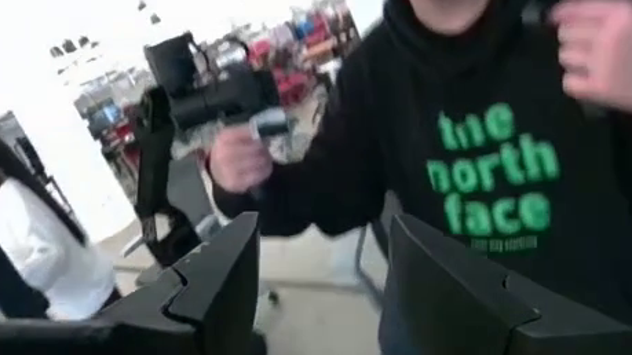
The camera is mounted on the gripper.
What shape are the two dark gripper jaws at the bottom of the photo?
Angular and wedge-like

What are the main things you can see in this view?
Gripper jaws, a person in a sweatshirt, a handheld black device, chairs, another person, cluttered shelves

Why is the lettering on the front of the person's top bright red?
The lettering is actually green, not red.

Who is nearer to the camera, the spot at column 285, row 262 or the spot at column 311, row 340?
The spot at column 311, row 340

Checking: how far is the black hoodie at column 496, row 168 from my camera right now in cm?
52.8cm

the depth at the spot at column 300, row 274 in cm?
336.2cm

